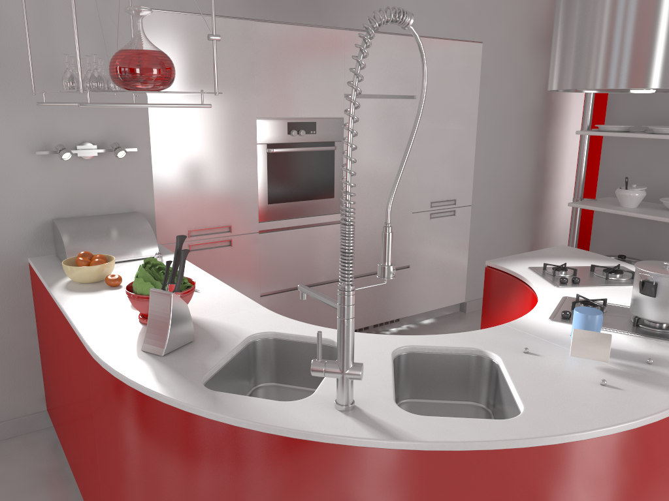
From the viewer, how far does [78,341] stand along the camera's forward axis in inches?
73.8

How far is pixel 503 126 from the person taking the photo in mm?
4409

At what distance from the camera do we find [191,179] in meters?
3.09

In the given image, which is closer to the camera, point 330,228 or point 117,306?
point 117,306

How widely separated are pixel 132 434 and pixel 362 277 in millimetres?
2475

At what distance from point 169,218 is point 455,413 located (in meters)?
1.93

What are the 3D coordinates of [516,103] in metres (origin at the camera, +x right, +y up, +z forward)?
(1.39, 1.13, 4.44)

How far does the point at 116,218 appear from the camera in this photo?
2.80 metres

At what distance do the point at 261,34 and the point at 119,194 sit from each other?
1.15 metres

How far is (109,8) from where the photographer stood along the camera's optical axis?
8.84 ft

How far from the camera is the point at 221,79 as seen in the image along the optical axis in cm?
307

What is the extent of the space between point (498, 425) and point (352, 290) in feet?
1.50

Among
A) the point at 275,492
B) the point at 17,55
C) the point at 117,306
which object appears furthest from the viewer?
the point at 17,55

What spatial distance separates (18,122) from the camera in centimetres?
258

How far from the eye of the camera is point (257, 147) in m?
3.27

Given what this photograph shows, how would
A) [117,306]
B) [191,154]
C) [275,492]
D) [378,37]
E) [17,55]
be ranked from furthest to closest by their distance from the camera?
[378,37], [191,154], [17,55], [117,306], [275,492]

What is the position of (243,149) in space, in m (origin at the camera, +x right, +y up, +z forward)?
(-0.51, 0.56, 3.23)

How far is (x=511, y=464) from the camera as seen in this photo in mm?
1288

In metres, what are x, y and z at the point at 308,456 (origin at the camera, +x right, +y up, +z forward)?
(-0.06, -0.47, 1.31)

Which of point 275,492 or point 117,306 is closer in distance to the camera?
point 275,492

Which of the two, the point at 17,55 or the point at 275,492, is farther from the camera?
the point at 17,55

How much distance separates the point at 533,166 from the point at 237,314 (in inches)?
136

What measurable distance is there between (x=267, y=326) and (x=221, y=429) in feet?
1.85
